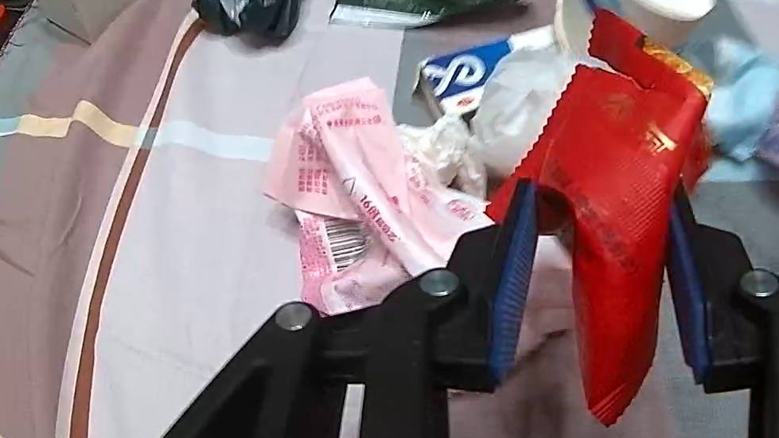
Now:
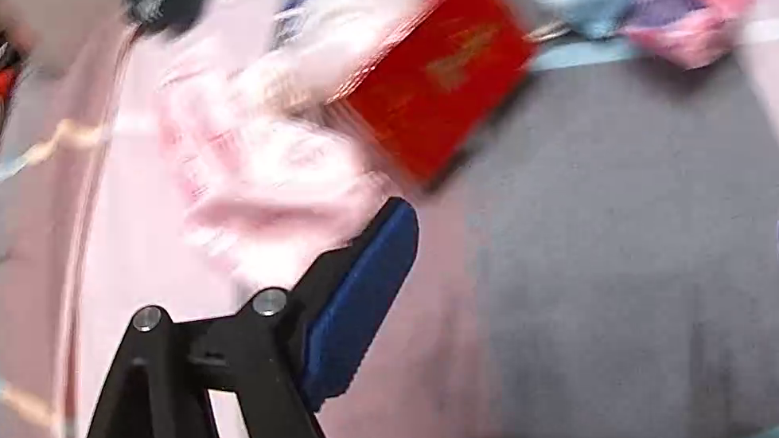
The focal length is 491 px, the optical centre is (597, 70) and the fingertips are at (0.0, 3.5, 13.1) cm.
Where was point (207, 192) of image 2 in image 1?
[376, 260]
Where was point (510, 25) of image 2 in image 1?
[702, 140]
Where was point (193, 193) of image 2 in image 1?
[324, 251]
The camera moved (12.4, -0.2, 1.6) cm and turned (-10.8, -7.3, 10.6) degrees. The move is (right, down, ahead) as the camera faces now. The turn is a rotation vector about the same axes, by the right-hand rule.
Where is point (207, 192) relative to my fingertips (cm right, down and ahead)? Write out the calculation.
Same point in image 1: (376, 260)
Lens distortion: too large to triangulate
Depth by eye ≈ 16.2 cm
Right of the camera ≈ -17.4 cm
Down from the camera ≈ 5.4 cm
From the fingertips = (right, down, depth) - fingertips = (-17.4, 5.4, 16.2) - (0.0, 3.5, 13.1) = (-17.4, 1.9, 3.1) cm
Between the fingers? no
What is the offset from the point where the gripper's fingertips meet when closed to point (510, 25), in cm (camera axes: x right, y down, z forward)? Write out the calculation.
Same point in image 1: (702, 140)
Lens distortion: small
Corrected for the turn = (702, 140) rotated by (10.8, 7.3, -10.6) degrees = (772, 21)
Disparity in x = 772 - 510 = 262 px
Pixels from centre = 772 - 597 = 175 px
Depth = (focal length * move right - pixels from centre * move ahead) / disparity = (491 * 12.4 - 175 * 1.6) / 262 = (6088.4 - 280) / 262 = 5808.4 / 262 = 22.2 cm
Right of the camera = (x - centre x) * depth / focal length = (510 - 597) * 22.2 / 491 = -3.9 cm
Down from the camera = (y - centre y) * depth / focal length = (25 - 70) * 22.2 / 491 = -2.0 cm
From the fingertips = (right, down, depth) - fingertips = (-3.9, -2.0, 22.2) - (0.0, 3.5, 13.1) = (-3.9, -5.5, 9.1) cm
Between the fingers? no
